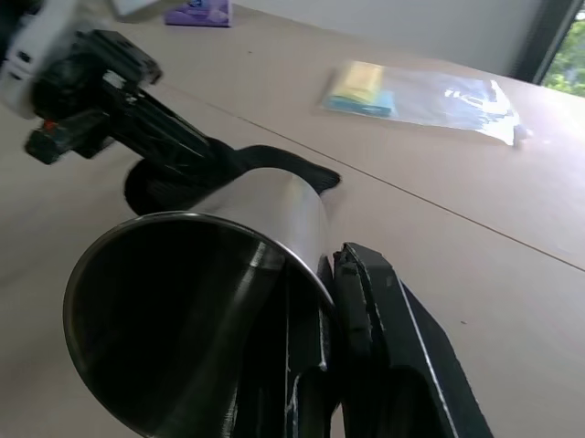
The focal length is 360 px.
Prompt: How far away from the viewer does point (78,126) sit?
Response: It's about 18.3 centimetres away.

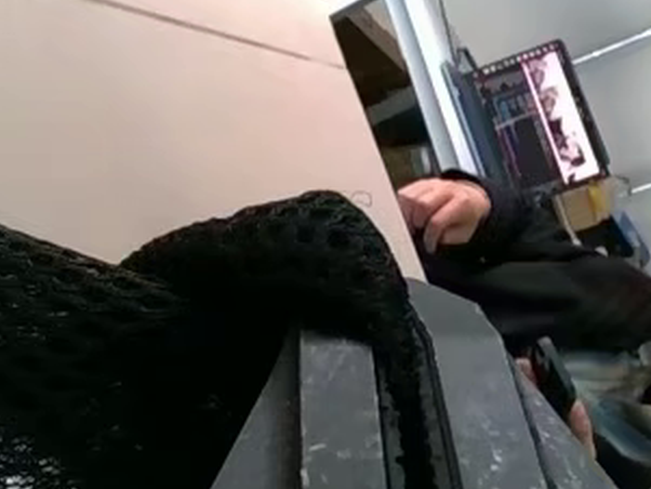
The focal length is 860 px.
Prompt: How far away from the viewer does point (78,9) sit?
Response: It's about 32.0 centimetres away.

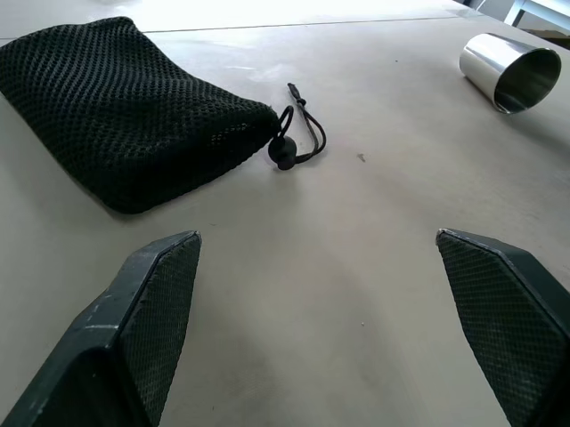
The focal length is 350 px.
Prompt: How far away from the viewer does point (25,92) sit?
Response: It's about 19.0 centimetres away.

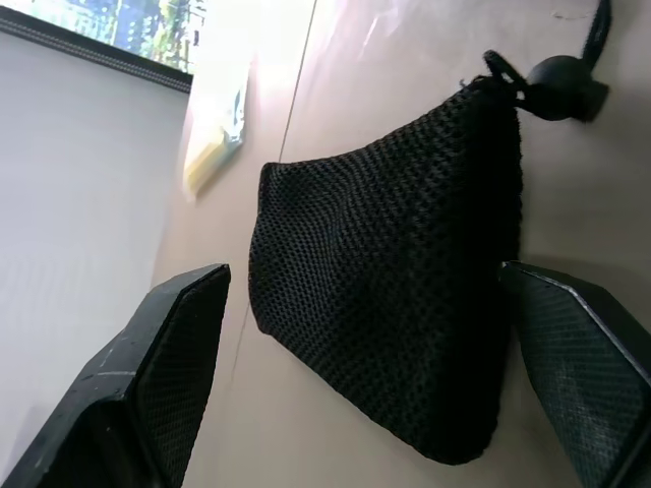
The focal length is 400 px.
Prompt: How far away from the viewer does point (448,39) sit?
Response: It's about 14.5 centimetres away.

